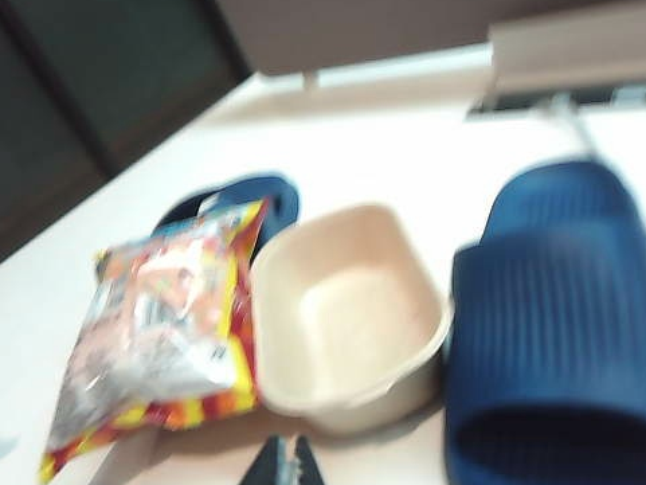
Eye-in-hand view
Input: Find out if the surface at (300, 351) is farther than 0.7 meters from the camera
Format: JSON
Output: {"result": false}
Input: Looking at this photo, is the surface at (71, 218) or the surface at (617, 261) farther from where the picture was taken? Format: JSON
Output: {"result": "surface at (71, 218)"}
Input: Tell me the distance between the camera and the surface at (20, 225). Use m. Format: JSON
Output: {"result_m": 3.152}
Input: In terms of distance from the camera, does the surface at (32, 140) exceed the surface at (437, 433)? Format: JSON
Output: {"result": true}
